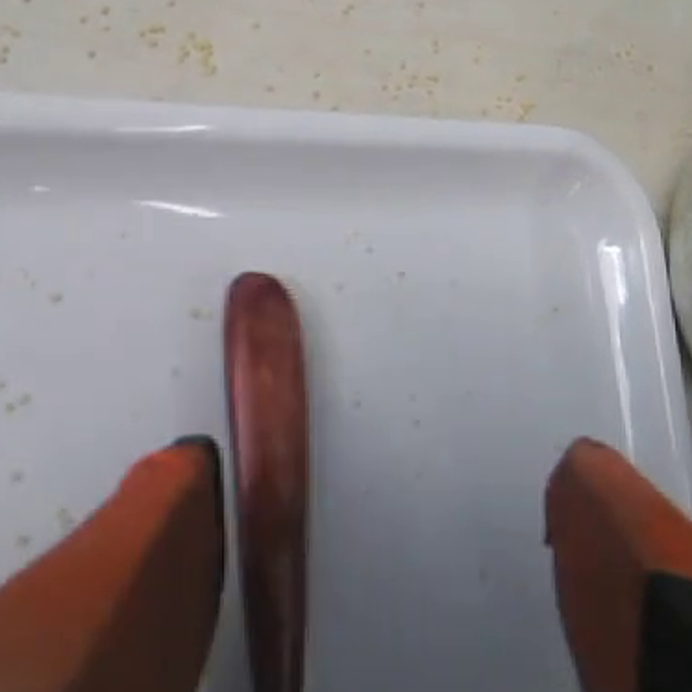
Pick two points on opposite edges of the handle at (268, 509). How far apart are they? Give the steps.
Real size ≈ 1.3 cm
Edge pixels: (235, 512), (307, 507)
Size in the image = √((307 − 235)² + (512 − 507)²) = 72 px
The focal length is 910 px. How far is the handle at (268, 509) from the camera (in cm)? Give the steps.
Depth = focal length × real size ÷ size in the image = 910 × 1.3 ÷ 72 = 16.4 cm
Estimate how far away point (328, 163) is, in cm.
18.8
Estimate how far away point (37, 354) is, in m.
0.157
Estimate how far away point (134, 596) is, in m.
0.082
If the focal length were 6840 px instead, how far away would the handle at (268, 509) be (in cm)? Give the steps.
Depth = focal length × real size ÷ size in the image = 6840 × 1.3 ÷ 72 = 123.5 cm
